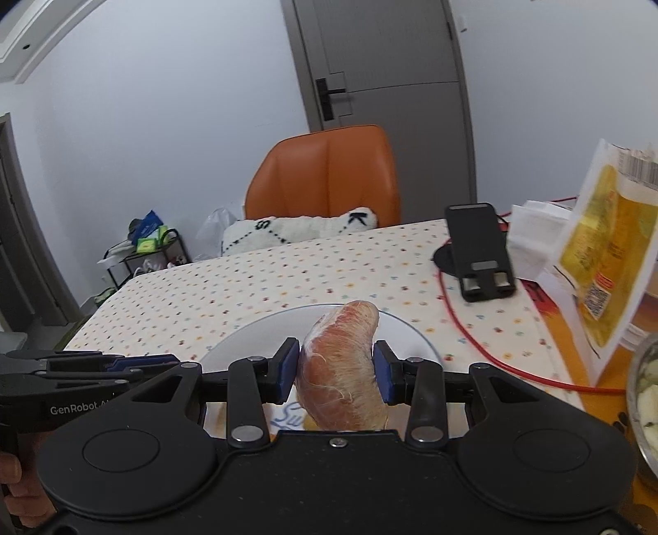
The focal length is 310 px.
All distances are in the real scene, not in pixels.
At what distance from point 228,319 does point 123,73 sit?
2.05m

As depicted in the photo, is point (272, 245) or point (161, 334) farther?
point (272, 245)

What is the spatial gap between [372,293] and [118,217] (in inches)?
87.53

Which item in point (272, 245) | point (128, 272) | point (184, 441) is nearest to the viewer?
point (184, 441)

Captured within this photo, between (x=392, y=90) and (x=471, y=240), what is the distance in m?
1.42

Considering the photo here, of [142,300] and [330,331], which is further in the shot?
[142,300]

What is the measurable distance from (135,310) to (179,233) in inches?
63.20

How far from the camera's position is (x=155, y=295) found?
46.9 cm

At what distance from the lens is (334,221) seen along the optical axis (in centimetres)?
73.6

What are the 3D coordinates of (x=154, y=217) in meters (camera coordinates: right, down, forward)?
(-1.204, -0.359, 1.736)

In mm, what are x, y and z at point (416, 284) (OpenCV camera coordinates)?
(91, 14, 349)

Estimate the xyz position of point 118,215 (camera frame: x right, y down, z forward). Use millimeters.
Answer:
(-1599, -416, 1785)

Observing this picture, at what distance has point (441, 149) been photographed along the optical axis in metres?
1.54

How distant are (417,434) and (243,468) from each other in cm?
3.6

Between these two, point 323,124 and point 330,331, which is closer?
point 330,331

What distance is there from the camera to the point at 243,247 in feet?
2.60

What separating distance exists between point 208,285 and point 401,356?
346 millimetres

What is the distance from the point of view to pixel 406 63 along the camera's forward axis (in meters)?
1.31

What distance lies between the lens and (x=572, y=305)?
0.765 feet

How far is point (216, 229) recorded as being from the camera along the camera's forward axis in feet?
5.12

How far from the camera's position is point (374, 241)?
0.47 meters

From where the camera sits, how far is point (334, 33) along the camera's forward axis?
4.055 feet

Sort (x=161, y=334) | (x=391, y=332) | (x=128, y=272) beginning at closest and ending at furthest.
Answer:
(x=391, y=332) → (x=161, y=334) → (x=128, y=272)
